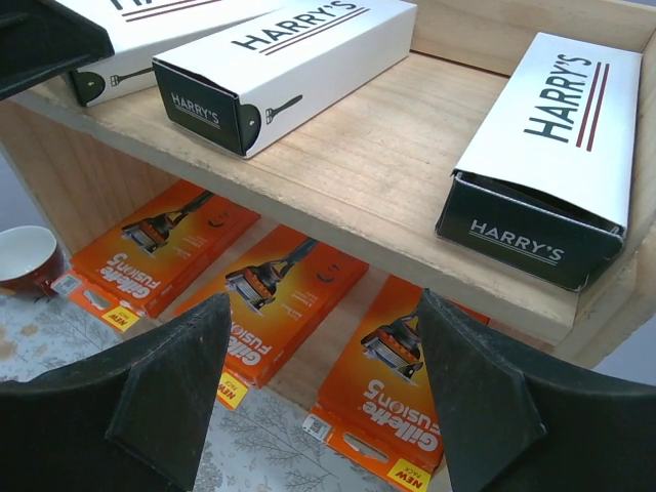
(1) State whether the fingertips appear to the right or left of the box at 538,199 in the image.
A. left
B. right
Solution: A. left
(2) Hey, the gripper's getting a bit close to the orange pack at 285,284 — which way should it scoot sideways to back off?
A. right
B. left
Solution: A. right
(3) Choose farther or closer: relative to the camera, which way must the orange pack move to reach the box at 538,199?
A. farther
B. closer
Solution: B. closer
(4) Which direction in the image, down or up, should the box at 538,199 be moved toward the orange pack?
A. down
B. up
Solution: A. down
